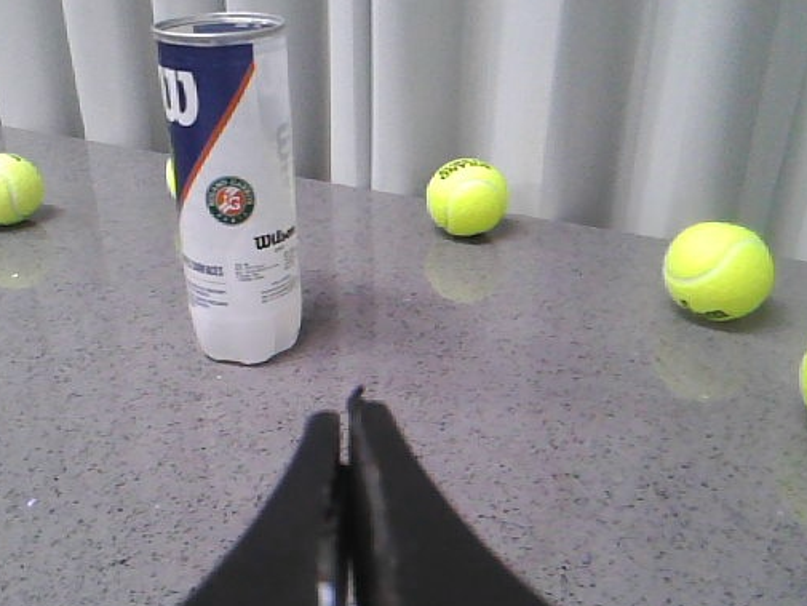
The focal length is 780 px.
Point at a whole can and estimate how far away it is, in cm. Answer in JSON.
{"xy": [221, 59], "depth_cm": 41.2}
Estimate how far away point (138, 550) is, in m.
0.367
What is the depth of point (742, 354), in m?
0.510
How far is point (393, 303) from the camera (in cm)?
58.2
